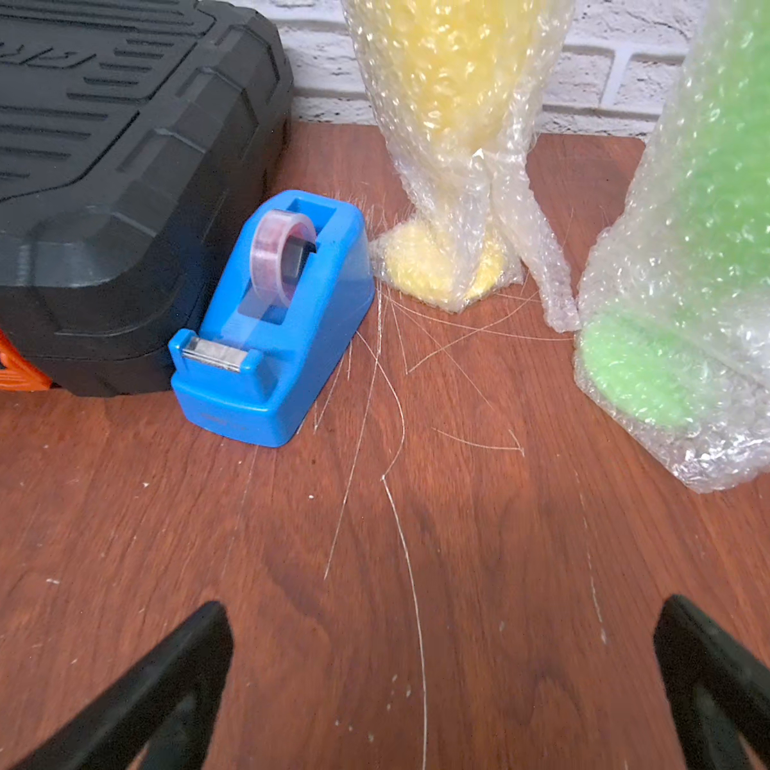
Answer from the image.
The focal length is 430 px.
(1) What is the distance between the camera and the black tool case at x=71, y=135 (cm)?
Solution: 19 cm
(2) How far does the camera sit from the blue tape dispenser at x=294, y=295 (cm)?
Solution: 19 cm
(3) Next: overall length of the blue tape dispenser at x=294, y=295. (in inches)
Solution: 5 in
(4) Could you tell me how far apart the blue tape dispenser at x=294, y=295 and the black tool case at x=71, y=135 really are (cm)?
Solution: 12 cm
